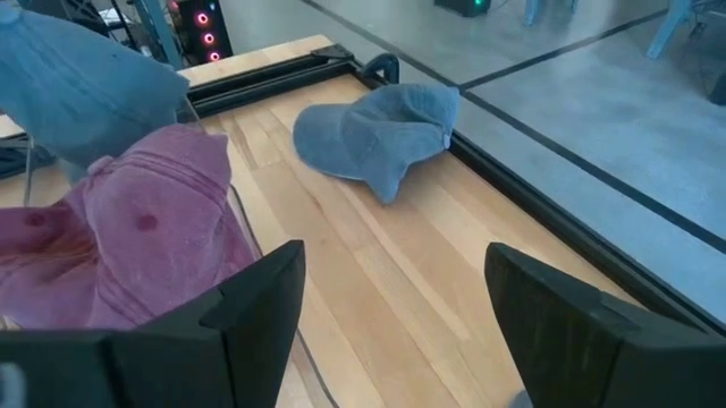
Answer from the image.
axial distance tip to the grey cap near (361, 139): 32 cm.
